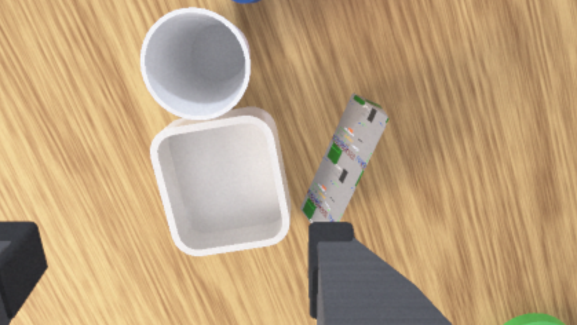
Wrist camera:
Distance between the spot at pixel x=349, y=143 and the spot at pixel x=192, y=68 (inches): 6.1
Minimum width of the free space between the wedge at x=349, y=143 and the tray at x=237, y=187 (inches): 0.3
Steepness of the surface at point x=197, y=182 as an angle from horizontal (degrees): 0
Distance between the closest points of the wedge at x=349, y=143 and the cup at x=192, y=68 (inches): 3.9
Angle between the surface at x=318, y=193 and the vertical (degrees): 23
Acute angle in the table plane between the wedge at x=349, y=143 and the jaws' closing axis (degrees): 67
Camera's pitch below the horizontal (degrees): 74
